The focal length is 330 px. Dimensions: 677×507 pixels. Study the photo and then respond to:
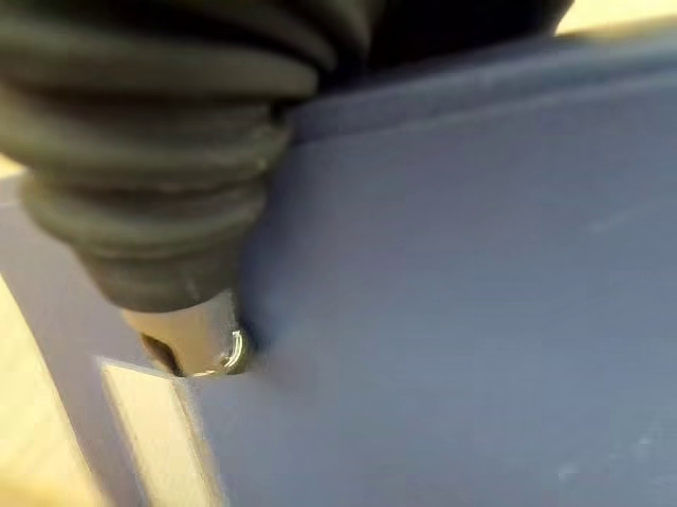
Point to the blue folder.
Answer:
[456,295]

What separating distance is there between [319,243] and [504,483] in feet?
0.23

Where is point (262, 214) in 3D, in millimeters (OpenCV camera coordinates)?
(-12, -11, 70)

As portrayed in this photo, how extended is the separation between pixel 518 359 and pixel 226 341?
60mm

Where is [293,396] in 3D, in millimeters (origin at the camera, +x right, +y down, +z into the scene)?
(-7, 34, 90)

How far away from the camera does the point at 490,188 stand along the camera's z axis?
2.30 inches

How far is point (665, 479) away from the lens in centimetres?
6.4

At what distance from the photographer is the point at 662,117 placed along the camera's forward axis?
0.05m

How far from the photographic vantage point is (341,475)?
94 millimetres

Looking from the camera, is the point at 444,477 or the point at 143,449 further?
the point at 143,449

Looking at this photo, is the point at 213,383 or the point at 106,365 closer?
the point at 213,383

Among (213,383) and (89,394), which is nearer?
(213,383)

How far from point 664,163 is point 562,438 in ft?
0.17

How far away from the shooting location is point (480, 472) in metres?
0.08

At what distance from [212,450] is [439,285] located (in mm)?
92

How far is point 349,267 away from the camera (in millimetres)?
71

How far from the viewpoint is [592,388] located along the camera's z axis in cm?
6.2

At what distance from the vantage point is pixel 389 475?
87 mm
